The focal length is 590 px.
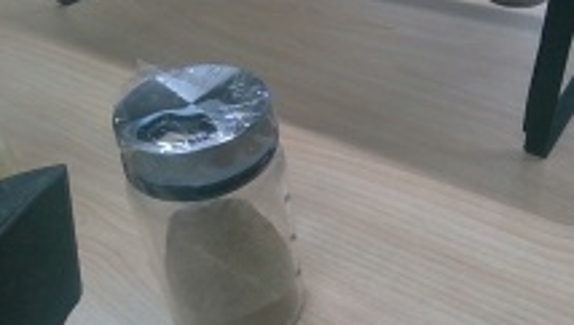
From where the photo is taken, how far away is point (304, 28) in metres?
0.518

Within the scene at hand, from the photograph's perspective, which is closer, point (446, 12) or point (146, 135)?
point (146, 135)

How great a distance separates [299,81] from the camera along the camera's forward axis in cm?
44.8

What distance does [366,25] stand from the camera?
0.508m

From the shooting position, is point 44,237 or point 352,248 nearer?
point 44,237

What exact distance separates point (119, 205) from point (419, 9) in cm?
32.6

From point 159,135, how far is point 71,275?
3.58 inches

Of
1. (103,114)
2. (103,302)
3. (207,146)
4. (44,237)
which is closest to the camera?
(44,237)

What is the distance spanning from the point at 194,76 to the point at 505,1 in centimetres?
39.9

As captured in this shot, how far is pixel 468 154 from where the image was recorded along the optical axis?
0.350 metres

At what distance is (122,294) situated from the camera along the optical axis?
0.974 feet

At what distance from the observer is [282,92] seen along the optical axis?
0.429 m

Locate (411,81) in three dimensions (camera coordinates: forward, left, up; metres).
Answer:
(0.425, -0.092, 0.059)

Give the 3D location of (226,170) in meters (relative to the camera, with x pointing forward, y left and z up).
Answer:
(0.179, 0.018, -0.002)

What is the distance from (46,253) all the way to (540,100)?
27.2 cm

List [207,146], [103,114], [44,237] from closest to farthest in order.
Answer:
[44,237] < [207,146] < [103,114]

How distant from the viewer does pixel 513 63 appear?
427 mm

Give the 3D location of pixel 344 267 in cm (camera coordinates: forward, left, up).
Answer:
(29.2, -2.9, -5.2)

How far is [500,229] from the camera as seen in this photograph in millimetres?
298

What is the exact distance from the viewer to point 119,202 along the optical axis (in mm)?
343

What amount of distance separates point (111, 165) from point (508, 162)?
24.4 cm

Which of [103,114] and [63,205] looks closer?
[63,205]

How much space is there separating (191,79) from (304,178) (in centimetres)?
16.6
